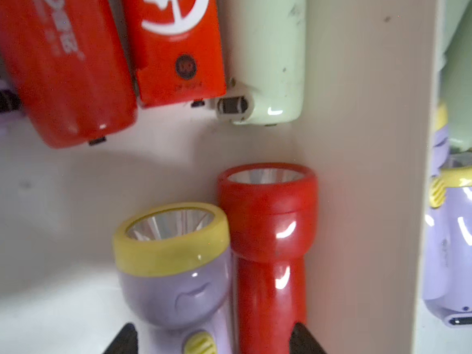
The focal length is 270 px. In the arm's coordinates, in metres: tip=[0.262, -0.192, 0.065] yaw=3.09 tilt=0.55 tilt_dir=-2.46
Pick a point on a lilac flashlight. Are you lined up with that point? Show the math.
Lilac flashlight: pixel (183, 300)
Going straight down, the gripper lands at: (203, 321)
Gap right in the picture ≈ -0.010 m
Gap up in the picture ≈ 0.011 m
Picture right, in the arm's axes = (cos(yaw), sin(yaw)) = (cos(3.09), sin(3.09)) = (-0.999, 0.052)
Picture up, in the arm's axes = (-sin(yaw), cos(yaw)) = (-0.052, -0.999)
Move = gap right × picture right + gap up × picture up = -0.010 × (-0.999, 0.052) + 0.011 × (-0.052, -0.999) = (0.009, -0.012) m
Target = tip + move = (0.262, -0.192) + (0.009, -0.012) = (0.271, -0.204) m
Length of the move = √(0.009² + (-0.012)²) = 0.015 m
Lined up (within 0.02 m)? 0.015 < 0.02, so yes
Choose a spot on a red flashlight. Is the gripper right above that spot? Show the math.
Red flashlight: pixel (270, 236)
Going straight down, the gripper lands at: (203, 321)
Gap right in the picture ≈ 0.030 m
Gap up in the picture ≈ 0.027 m
Picture right, in the arm's axes = (cos(yaw), sin(yaw)) = (cos(3.09), sin(3.09)) = (-0.999, 0.052)
Picture up, in the arm's axes = (-sin(yaw), cos(yaw)) = (-0.052, -0.999)
Move = gap right × picture right + gap up × picture up = 0.030 × (-0.999, 0.052) + 0.027 × (-0.052, -0.999) = (-0.031, -0.025) m
Target = tip + move = (0.262, -0.192) + (-0.031, -0.025) = (0.231, -0.217) m
Length of the move = √((-0.031)² + (-0.025)²) = 0.040 m
Lined up (within 0.02 m)? 0.040 ≥ 0.02, so no
